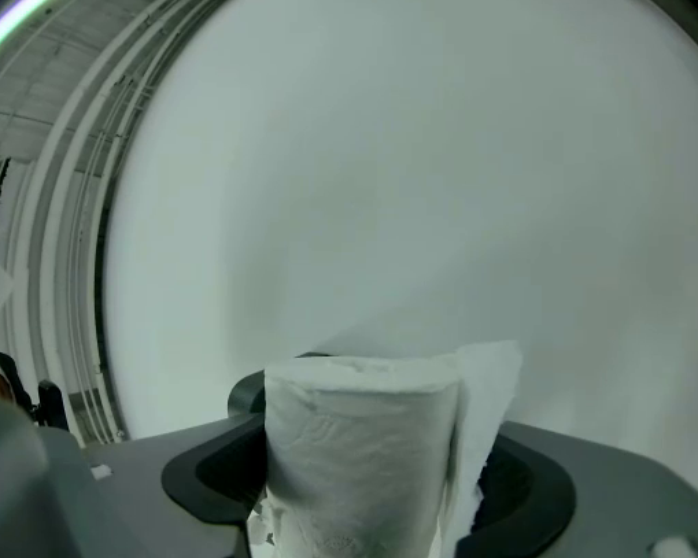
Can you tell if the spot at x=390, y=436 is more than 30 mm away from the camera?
Yes
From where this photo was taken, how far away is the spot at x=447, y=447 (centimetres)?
Approx. 6.2 cm
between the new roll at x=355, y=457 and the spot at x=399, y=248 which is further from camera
The spot at x=399, y=248
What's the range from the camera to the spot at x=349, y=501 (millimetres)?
Approx. 56 mm
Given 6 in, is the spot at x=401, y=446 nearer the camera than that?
Yes
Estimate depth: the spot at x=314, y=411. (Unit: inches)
Approx. 2.7 in
